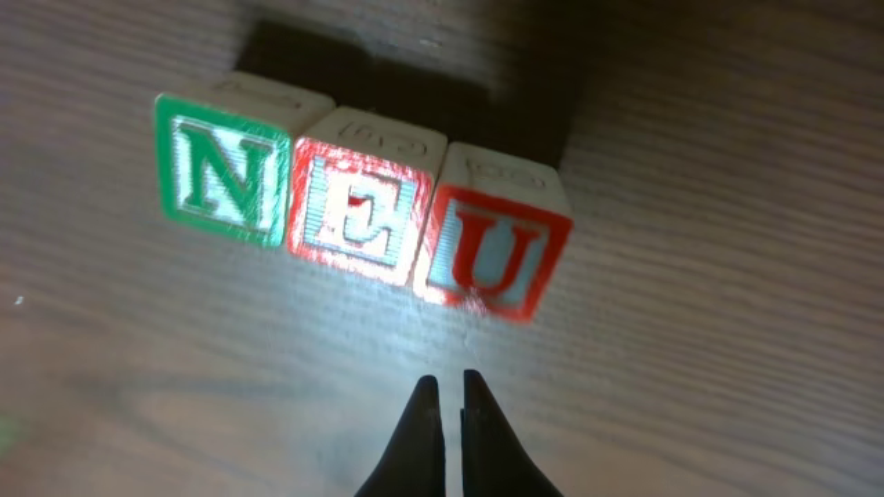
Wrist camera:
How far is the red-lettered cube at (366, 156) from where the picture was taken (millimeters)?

92 mm.

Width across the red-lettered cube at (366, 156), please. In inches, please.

Something like 1.1 in.

